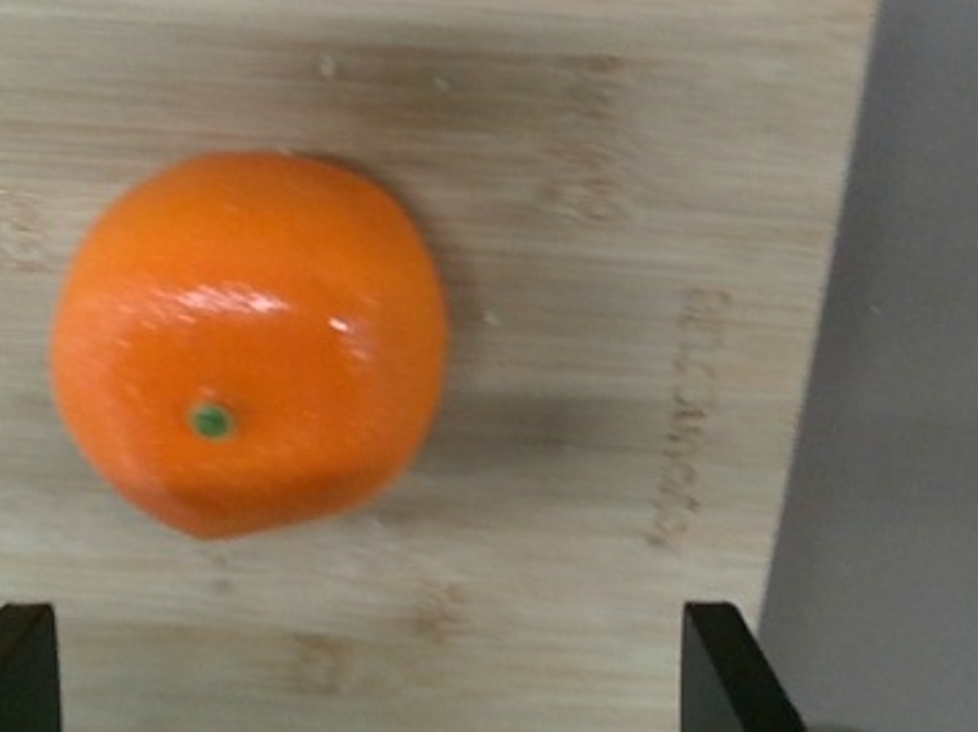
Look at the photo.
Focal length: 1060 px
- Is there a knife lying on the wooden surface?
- No, there is no knife on the wooden surface.
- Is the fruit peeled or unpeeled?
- Whole and unpeeled
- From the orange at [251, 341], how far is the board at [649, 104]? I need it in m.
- 0.097 metres
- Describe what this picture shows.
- A shiny orange fruit with a small green stem spot sits on a light wooden board, with dark gripper fingers at the bottom edge and a grey surface to the right.
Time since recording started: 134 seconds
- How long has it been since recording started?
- It has been 134 seconds since recording started.
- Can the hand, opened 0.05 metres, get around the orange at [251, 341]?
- nope
